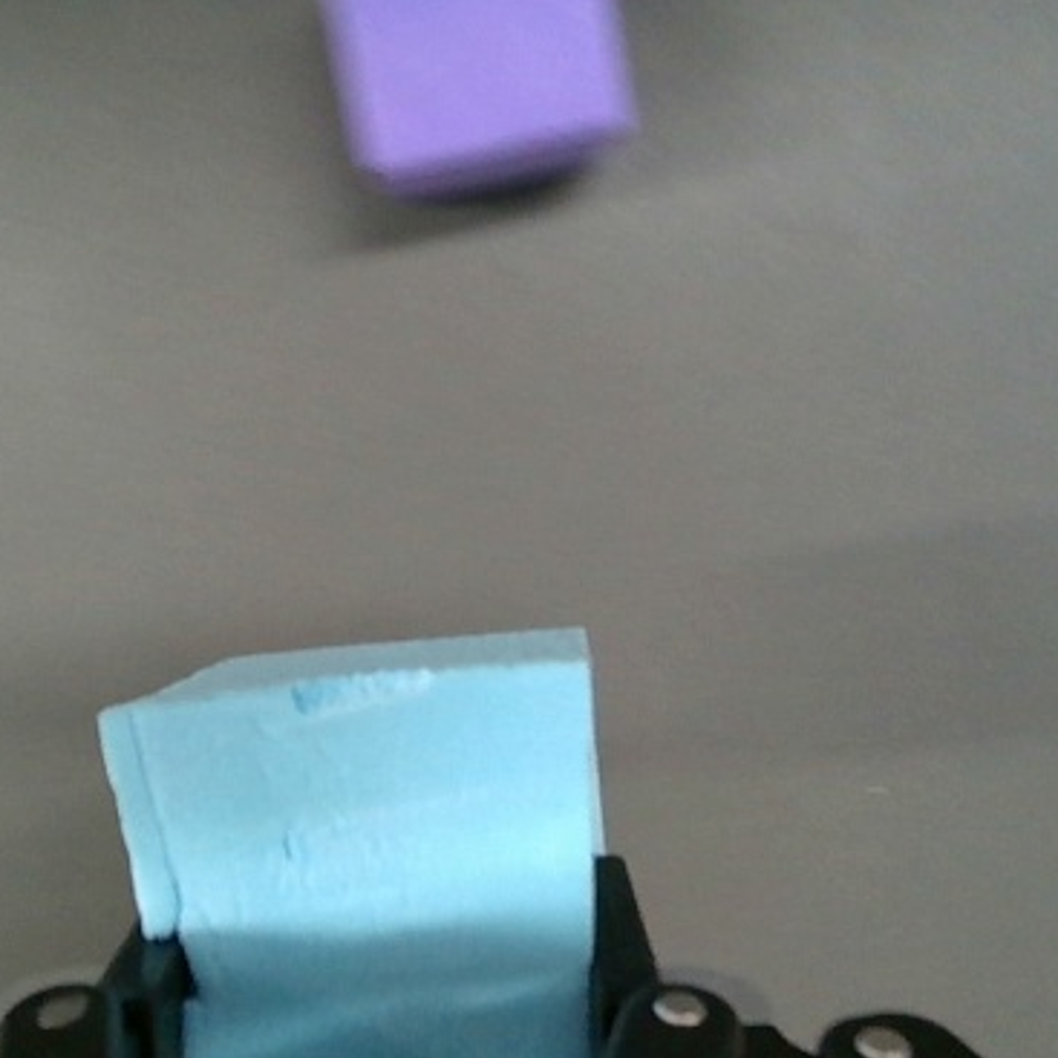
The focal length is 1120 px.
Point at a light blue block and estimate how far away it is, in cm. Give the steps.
Pixel: (361, 825)
Endpoints: (189, 949), (591, 916)
Apparent size = √((591 - 189)² + (949 - 916)²) = 403 px
True size ≈ 4.7 cm
Distance = focal length · true size / apparent size = 1120 · 4.7 / 403 = 13.1 cm
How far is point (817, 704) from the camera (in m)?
0.346
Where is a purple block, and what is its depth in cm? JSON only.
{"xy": [471, 10], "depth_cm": 26.3}
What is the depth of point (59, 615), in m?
0.346
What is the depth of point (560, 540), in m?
0.339
